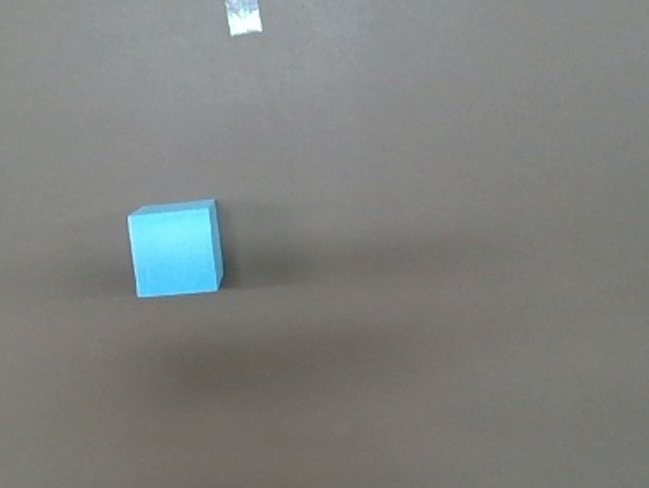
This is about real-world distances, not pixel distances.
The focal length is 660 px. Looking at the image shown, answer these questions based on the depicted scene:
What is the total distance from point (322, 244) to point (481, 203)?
0.128 meters

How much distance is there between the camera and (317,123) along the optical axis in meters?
0.514

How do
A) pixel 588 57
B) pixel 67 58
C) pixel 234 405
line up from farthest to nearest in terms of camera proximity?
pixel 234 405, pixel 588 57, pixel 67 58

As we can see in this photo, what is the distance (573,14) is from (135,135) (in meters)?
0.341

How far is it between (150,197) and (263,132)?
0.338 ft

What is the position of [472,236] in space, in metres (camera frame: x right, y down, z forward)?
(0.116, -0.006, 0.542)

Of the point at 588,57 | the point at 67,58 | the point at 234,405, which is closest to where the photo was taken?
the point at 67,58

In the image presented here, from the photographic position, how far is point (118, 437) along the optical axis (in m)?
0.553

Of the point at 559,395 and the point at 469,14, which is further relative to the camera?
the point at 559,395

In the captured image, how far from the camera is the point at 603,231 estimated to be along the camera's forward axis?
55.0cm

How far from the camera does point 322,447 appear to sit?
570 millimetres

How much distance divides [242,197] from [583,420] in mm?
345

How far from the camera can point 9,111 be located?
0.491 meters

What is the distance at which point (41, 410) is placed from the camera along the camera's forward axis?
543 mm

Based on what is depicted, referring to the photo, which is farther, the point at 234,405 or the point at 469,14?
the point at 234,405

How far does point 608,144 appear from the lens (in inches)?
21.10

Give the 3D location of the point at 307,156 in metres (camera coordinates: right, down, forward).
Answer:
(-0.014, -0.068, 0.519)

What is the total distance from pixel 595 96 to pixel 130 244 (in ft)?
1.241

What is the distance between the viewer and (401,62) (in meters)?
0.510

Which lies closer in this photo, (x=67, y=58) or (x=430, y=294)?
(x=67, y=58)

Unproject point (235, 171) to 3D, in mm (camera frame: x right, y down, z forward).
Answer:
(-70, -57, 517)

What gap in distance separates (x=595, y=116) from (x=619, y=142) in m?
0.028

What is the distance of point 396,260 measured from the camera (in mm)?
541
